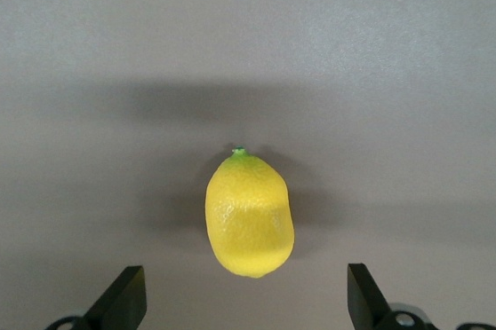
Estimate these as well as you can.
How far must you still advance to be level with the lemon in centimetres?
6.0 cm.
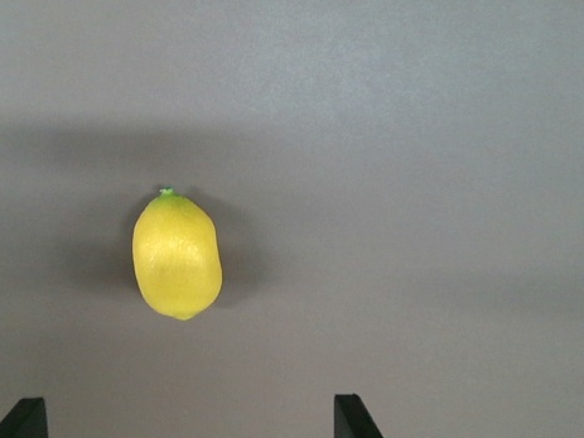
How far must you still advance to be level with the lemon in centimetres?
16.1 cm.
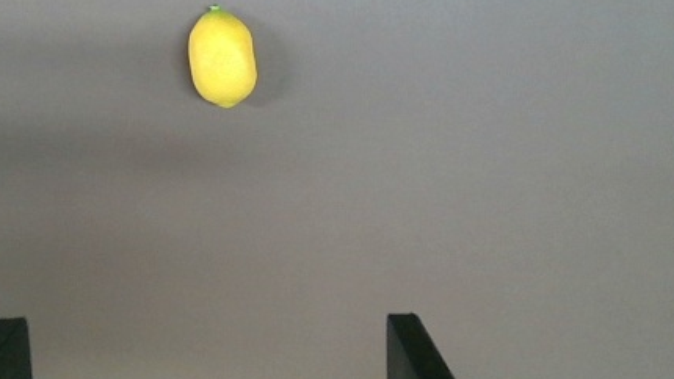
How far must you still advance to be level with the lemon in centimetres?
38.0 cm.
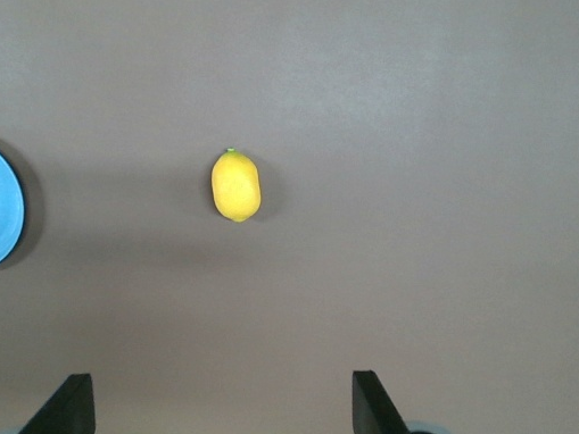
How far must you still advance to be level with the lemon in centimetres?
38.0 cm.
